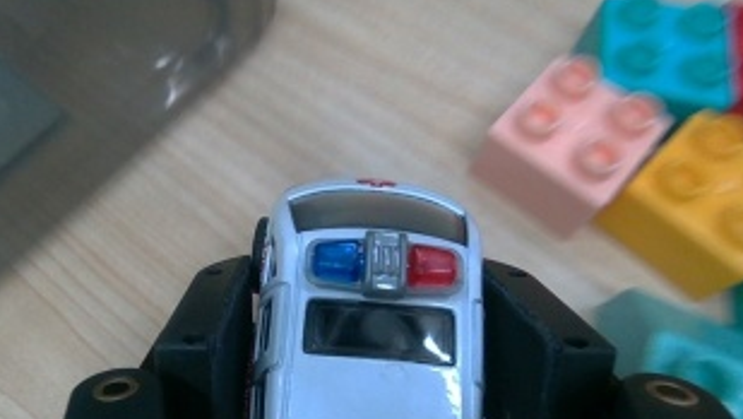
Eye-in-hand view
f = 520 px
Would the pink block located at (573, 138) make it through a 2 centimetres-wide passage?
no
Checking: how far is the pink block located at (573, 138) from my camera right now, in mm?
about 123 millimetres
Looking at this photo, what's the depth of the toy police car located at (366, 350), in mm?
about 78 millimetres
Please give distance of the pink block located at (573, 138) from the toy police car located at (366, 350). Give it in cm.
about 8.3 centimetres
